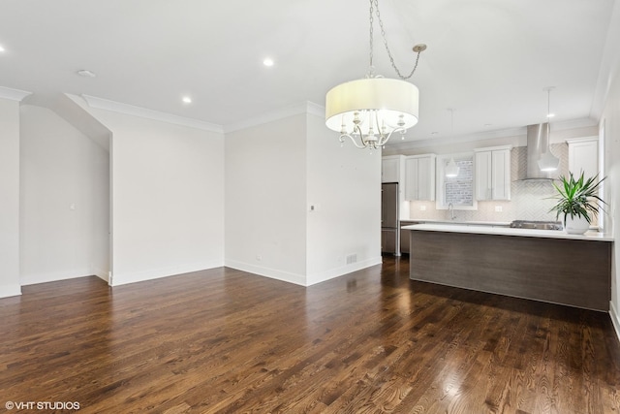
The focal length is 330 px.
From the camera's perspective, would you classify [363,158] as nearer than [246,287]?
No

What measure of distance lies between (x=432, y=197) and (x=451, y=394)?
231 inches

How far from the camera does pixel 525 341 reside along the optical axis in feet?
9.67

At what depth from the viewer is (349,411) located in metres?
1.99

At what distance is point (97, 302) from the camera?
161 inches

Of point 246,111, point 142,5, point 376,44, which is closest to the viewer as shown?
point 142,5

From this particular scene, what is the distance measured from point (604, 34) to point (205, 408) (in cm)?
426

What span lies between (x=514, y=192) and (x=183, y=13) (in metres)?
6.59

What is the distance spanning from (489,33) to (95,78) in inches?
164

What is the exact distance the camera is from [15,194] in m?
4.38

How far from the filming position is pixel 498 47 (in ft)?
10.2

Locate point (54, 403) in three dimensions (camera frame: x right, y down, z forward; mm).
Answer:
(-1584, 1220, 2057)

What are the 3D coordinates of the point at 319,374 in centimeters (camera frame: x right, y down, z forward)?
(7, 122, 241)

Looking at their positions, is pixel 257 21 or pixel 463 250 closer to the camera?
pixel 257 21

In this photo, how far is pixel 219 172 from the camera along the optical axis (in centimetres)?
627

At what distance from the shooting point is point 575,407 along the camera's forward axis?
6.62 ft

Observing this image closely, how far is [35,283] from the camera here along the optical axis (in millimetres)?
4988

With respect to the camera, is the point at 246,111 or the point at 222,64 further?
the point at 246,111

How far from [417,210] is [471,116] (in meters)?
2.82

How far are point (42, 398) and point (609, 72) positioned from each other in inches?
229

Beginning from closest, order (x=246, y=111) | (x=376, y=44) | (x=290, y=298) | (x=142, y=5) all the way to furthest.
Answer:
(x=142, y=5) < (x=376, y=44) < (x=290, y=298) < (x=246, y=111)

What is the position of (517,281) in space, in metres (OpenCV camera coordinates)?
(2.72, 0.98, 4.34)

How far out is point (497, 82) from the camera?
4062 mm
